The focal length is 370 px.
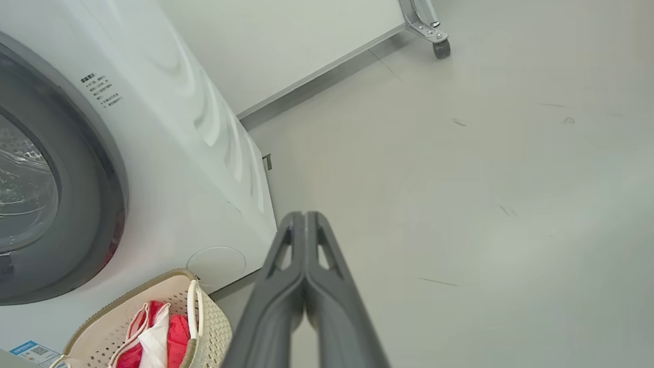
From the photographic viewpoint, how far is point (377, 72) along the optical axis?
3.718 ft

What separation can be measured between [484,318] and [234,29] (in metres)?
0.94

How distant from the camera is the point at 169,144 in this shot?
52.3 centimetres

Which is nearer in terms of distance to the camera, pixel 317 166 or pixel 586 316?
pixel 586 316

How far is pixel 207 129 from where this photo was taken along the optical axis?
69.3 cm

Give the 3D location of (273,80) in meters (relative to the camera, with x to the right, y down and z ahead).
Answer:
(-0.168, -0.315, 1.136)

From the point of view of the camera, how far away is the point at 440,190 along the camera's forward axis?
678mm

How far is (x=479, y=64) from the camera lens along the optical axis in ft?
3.03

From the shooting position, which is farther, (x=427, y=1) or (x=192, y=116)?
(x=427, y=1)

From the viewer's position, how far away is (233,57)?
106.8 centimetres

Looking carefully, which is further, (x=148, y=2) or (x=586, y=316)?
(x=148, y=2)

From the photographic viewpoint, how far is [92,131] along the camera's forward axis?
0.44 m

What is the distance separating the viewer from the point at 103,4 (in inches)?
20.03

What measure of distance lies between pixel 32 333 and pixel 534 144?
1.00 meters

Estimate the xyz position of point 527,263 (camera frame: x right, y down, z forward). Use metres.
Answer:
(0.269, 0.108, 0.508)

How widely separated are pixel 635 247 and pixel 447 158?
1.085ft

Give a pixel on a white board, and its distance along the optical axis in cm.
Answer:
[275,12], 102.9 cm

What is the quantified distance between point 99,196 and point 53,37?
20.3 centimetres
